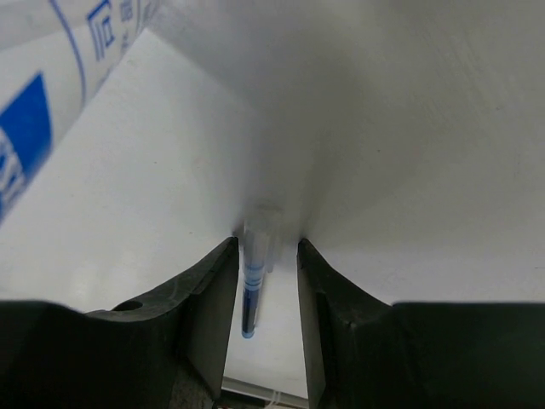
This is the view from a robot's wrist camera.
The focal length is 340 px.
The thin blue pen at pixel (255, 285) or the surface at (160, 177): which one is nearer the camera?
surface at (160, 177)
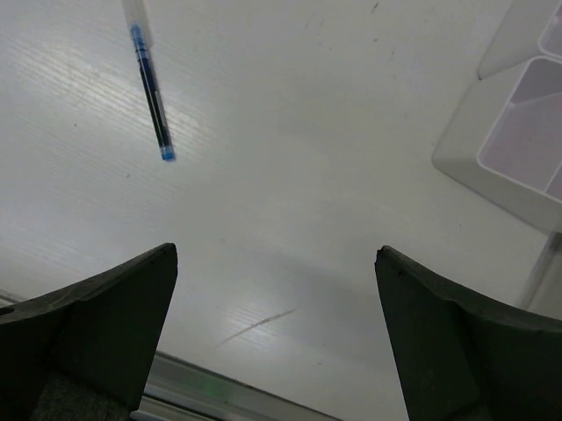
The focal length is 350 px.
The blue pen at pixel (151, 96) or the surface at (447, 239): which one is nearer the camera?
blue pen at pixel (151, 96)
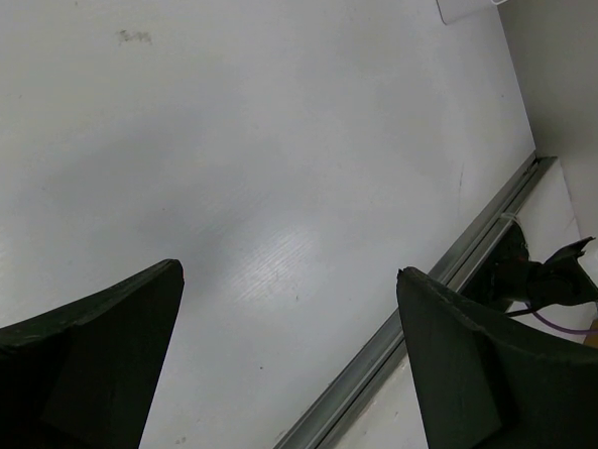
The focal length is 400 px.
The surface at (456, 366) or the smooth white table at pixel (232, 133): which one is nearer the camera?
surface at (456, 366)
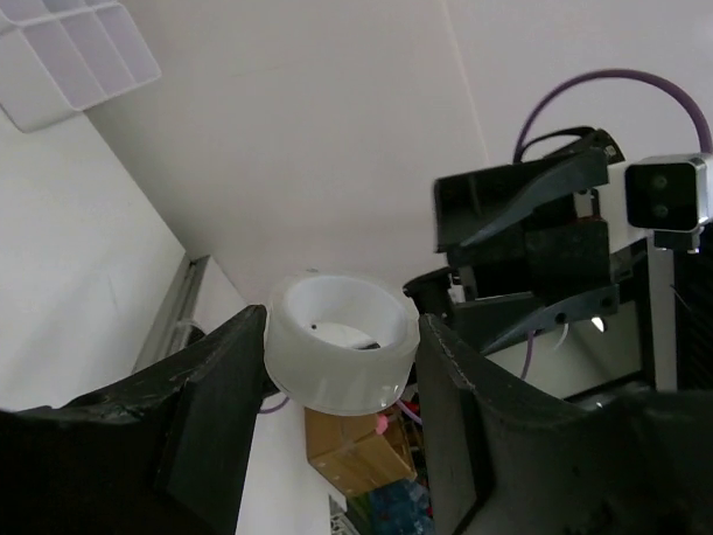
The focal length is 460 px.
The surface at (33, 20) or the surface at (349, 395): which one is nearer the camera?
surface at (349, 395)
